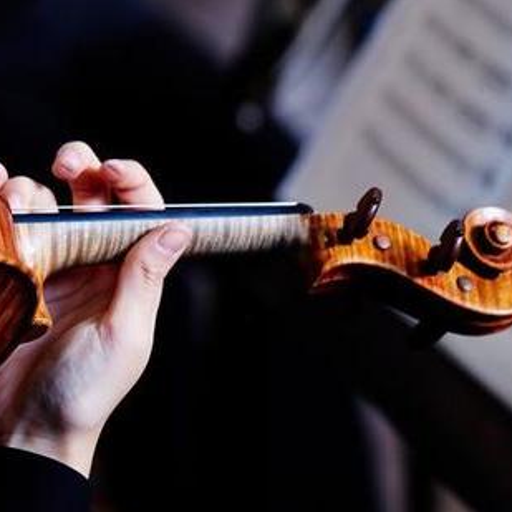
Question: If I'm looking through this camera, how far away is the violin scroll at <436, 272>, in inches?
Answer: roughly 37.2 inches

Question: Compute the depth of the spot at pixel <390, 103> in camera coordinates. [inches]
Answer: roughly 45.7 inches

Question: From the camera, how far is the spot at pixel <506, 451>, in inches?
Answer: roughly 41.4 inches

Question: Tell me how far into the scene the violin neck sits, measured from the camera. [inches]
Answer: roughly 37.4 inches

